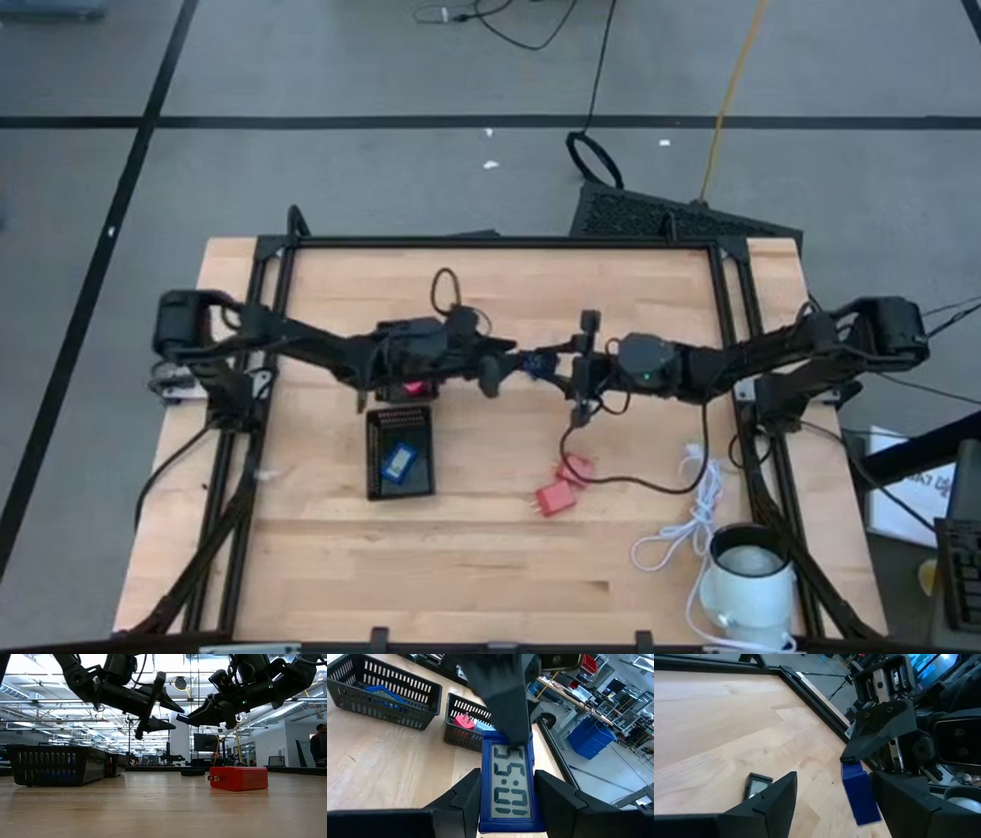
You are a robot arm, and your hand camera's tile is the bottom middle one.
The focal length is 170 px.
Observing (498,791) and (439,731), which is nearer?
(498,791)

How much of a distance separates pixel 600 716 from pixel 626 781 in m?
1.764

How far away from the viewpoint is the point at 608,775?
3.002m

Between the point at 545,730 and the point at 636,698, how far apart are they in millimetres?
5496

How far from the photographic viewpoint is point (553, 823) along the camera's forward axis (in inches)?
2.98

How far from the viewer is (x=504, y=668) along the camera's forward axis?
0.102m

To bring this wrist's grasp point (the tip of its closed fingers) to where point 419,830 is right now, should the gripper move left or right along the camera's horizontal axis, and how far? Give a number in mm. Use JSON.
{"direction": "left", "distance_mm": 26}

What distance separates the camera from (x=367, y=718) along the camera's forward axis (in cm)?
25.3

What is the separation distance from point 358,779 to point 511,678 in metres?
0.205

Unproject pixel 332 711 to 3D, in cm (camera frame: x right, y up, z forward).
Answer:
(-22.7, 5.1, 23.3)

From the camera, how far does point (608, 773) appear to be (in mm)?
3081

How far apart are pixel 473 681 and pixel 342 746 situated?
209 mm

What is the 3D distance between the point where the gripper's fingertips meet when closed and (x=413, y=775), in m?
0.168

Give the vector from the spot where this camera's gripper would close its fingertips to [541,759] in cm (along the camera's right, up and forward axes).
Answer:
(12.2, -1.6, 33.1)

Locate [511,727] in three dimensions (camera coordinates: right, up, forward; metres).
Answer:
(0.012, 0.011, 0.098)

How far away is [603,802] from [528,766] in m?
0.043

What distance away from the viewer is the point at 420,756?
25.4 centimetres

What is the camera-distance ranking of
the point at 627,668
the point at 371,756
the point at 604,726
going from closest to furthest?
the point at 371,756, the point at 604,726, the point at 627,668

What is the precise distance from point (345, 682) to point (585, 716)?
316.5cm

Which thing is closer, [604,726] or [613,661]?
[604,726]

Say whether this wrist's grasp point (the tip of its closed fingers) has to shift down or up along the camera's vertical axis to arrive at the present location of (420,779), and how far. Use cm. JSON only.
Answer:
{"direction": "down", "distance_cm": 2.6}

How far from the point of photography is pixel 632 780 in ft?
11.328

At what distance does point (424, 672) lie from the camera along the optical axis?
0.455m

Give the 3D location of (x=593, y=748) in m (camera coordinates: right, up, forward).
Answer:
(1.780, -0.023, 2.855)

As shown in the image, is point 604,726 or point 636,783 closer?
point 604,726

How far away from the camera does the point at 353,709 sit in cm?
24.3

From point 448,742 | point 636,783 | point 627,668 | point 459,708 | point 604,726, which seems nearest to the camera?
point 448,742
